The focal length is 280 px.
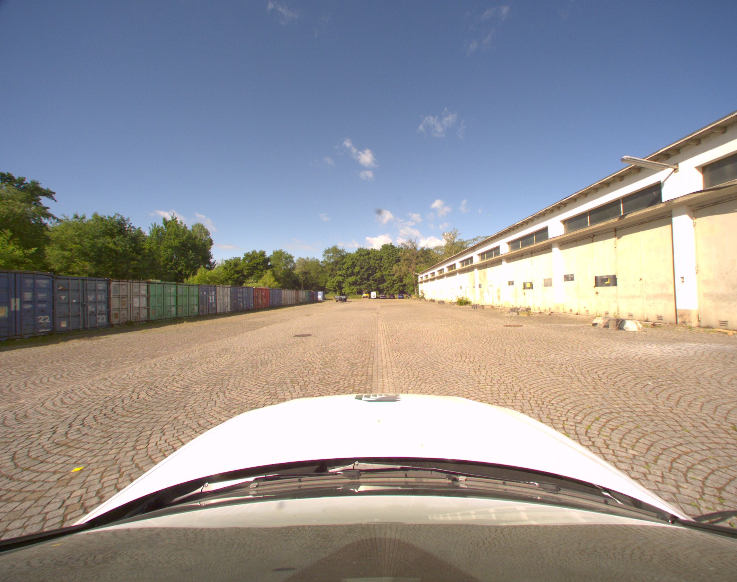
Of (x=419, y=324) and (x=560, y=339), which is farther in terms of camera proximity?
(x=419, y=324)

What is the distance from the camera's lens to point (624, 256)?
35.4ft

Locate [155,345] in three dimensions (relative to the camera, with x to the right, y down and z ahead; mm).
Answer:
(-7717, 1967, 9755)

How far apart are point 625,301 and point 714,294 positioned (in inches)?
113

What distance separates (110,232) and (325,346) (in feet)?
143

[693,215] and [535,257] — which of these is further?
[535,257]

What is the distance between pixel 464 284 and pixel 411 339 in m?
23.6

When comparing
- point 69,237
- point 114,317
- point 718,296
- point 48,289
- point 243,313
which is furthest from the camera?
point 69,237

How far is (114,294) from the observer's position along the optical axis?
1456 centimetres

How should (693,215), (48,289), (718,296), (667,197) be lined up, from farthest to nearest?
(48,289), (667,197), (693,215), (718,296)

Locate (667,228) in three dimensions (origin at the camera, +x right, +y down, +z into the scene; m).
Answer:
(9.80, -2.01, 9.19)

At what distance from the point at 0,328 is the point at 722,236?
23690mm

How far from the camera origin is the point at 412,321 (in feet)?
48.3

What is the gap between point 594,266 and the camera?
12.3m

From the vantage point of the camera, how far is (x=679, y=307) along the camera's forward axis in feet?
28.7

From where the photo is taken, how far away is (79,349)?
363 inches

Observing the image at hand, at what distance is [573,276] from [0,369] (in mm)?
20435

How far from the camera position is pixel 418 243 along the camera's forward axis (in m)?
63.2

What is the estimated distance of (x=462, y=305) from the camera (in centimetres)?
2599

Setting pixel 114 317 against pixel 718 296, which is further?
pixel 114 317

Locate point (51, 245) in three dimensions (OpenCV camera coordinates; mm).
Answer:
(-36471, -4872, 31262)

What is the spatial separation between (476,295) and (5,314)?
1137 inches

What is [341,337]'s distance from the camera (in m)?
10.2
